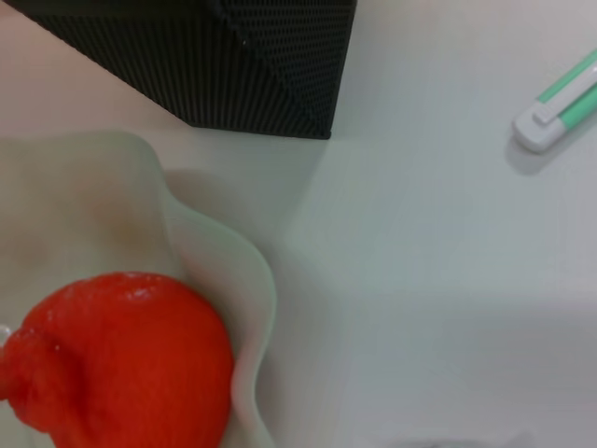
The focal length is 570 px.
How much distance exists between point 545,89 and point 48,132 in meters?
0.243

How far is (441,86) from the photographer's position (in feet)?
0.759

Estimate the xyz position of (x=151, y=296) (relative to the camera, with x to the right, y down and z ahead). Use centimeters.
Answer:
(-5.3, 2.7, 21.6)

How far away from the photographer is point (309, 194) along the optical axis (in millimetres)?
245

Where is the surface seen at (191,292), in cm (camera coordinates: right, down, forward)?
(-4.1, 2.7, 23.0)

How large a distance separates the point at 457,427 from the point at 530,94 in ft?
0.417

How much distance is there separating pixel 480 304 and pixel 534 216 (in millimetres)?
38

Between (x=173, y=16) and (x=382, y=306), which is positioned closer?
(x=173, y=16)

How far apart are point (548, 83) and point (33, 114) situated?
25.6 centimetres

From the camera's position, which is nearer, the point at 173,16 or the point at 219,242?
the point at 173,16

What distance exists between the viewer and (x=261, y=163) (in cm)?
25.6

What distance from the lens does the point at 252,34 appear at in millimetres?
166

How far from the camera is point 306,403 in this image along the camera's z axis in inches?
9.02

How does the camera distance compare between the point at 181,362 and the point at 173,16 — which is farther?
the point at 181,362

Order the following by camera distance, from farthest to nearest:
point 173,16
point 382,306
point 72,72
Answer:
point 72,72 > point 382,306 > point 173,16

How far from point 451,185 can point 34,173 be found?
0.557ft

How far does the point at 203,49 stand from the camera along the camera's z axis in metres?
0.172

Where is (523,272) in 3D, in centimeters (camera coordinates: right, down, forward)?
(8.4, 1.7, 20.8)

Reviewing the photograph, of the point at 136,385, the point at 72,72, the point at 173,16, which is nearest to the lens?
the point at 173,16

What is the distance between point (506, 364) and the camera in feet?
0.672

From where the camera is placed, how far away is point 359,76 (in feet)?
0.806

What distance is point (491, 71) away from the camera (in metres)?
0.225

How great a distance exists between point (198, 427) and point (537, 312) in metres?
0.127
